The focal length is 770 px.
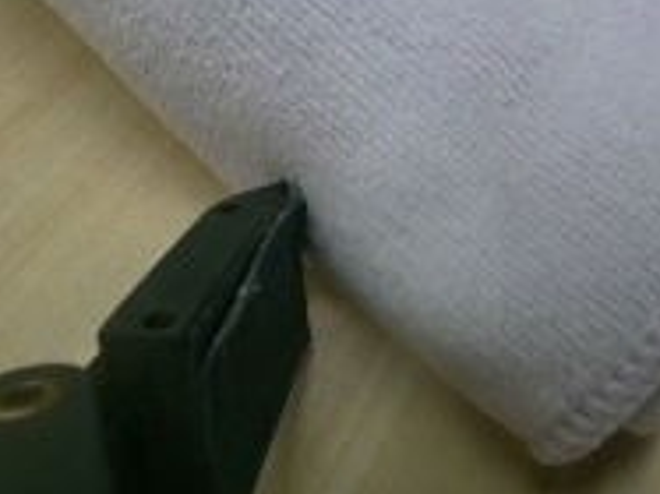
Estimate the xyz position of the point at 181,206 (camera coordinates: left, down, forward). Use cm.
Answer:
(2.1, -0.6, 11.5)

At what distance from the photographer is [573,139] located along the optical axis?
90 mm

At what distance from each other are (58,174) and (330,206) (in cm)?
4.6

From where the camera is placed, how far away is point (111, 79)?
119mm

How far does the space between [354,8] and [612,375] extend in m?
0.054

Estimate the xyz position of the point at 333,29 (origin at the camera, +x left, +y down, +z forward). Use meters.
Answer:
(-0.001, -0.027, 0.095)

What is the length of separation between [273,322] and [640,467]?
0.060 m

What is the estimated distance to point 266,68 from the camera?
0.095m

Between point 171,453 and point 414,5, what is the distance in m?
0.060

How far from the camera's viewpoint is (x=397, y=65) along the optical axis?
0.094 meters

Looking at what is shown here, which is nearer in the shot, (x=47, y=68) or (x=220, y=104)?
(x=220, y=104)

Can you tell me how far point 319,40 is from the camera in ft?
0.310

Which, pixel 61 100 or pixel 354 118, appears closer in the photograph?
pixel 354 118

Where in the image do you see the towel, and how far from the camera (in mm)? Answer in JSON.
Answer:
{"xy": [510, 29], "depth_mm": 95}

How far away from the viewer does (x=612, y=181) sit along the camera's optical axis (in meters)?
0.088

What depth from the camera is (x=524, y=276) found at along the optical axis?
0.088 metres

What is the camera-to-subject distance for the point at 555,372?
8.6 centimetres
